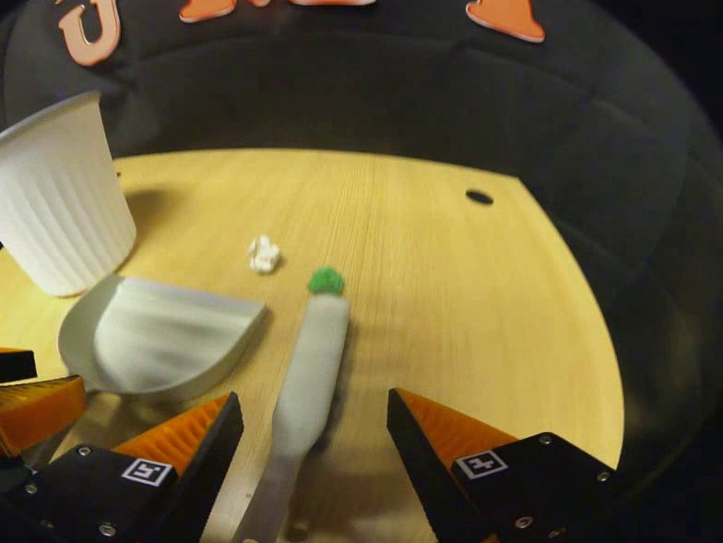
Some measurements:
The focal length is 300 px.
[INFO] which nearer the point at <177, 261> vs the point at <419, 440>: The point at <419, 440>
[INFO] which nearer the point at <463, 270> vs the point at <415, 373>: The point at <415, 373>
[INFO] which nearer the point at <388, 259> vs the point at <505, 328>: The point at <505, 328>
[INFO] 3D distance between the point at <463, 270> and the point at <415, 373>: 15.2cm
[INFO] Euclidean the point at <419, 440>–the point at <388, 259>: 24.8cm
